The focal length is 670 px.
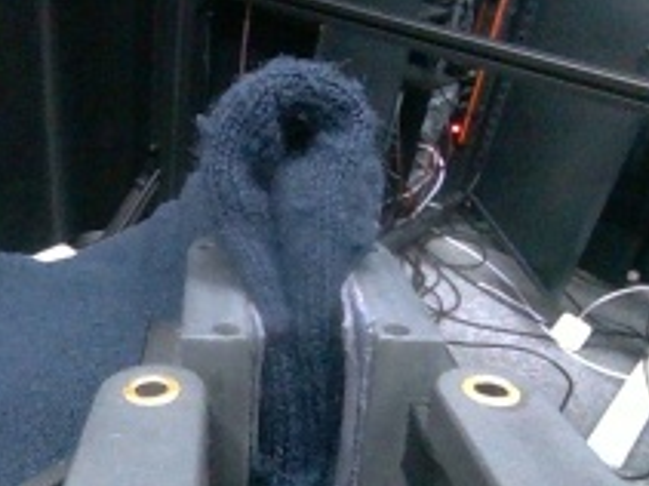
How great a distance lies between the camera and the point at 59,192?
129.1 cm

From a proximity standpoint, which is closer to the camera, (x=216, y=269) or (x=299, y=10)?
(x=216, y=269)

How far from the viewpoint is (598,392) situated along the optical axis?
1542mm

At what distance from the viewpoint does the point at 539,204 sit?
1.69 meters

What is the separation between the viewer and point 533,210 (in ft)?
5.64

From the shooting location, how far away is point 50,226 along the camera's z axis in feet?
4.28

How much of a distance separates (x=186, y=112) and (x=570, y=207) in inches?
34.46

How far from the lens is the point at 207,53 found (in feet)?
4.42

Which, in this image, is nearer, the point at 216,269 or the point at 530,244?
the point at 216,269

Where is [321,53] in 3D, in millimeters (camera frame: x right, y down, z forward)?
(-12, -378, 1365)

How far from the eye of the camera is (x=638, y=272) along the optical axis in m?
1.87

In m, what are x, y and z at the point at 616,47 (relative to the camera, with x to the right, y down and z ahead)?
(0.572, -0.387, 1.438)

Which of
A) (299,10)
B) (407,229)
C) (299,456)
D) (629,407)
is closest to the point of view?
(299,456)

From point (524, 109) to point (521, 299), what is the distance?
1.588 feet

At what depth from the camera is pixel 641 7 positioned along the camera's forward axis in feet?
4.52

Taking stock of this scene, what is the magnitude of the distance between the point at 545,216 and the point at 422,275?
0.34m

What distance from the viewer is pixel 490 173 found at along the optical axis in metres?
1.92

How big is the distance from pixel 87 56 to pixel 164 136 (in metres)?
0.24

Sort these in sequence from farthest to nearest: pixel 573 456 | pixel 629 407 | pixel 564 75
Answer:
1. pixel 629 407
2. pixel 564 75
3. pixel 573 456

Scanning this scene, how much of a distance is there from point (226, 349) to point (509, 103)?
1.86 metres

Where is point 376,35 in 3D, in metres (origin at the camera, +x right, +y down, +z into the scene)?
(0.077, -0.328, 1.092)

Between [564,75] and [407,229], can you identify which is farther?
[407,229]

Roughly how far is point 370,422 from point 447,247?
192.4cm
